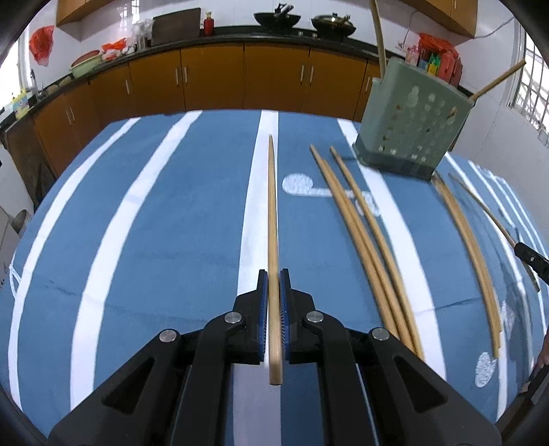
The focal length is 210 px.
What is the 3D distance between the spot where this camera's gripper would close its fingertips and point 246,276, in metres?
0.024

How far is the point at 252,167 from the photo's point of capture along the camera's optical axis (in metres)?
0.224

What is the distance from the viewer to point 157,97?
3.471 feet

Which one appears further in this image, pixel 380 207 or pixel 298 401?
pixel 380 207

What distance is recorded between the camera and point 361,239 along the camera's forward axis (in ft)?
0.554

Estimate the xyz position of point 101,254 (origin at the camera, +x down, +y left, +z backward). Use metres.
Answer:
(0.028, 0.152, -0.139)

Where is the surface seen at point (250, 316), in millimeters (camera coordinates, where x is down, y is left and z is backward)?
(38, 9, -79)

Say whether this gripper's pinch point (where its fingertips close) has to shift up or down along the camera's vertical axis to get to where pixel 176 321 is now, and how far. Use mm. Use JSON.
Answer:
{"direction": "down", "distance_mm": 30}

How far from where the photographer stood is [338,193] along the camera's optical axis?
202 millimetres

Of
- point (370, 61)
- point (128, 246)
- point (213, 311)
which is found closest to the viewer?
point (213, 311)

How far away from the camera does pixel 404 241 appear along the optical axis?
0.577 ft

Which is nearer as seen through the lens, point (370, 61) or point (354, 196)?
point (354, 196)

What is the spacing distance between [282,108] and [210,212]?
1.295 metres

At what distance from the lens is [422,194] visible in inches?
8.97

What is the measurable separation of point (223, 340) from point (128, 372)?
0.117 feet

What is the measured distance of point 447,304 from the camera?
0.436 ft

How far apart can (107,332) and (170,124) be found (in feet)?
1.005

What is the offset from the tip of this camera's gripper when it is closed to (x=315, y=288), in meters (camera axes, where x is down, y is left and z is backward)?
(0.012, -0.029, -0.012)

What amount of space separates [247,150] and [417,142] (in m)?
0.218

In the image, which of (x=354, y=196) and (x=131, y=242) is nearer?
(x=131, y=242)

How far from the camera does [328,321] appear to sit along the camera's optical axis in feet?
0.241

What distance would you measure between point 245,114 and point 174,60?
1119mm

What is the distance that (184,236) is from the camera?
0.161 metres

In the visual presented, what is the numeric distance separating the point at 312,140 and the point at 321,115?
1208mm

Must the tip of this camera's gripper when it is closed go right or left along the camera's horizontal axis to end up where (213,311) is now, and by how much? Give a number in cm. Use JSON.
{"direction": "left", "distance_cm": 3.9}

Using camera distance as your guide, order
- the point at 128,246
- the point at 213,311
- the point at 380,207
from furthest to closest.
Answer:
the point at 380,207 → the point at 128,246 → the point at 213,311

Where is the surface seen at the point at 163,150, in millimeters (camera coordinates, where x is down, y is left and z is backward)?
(-94, 145, -239)
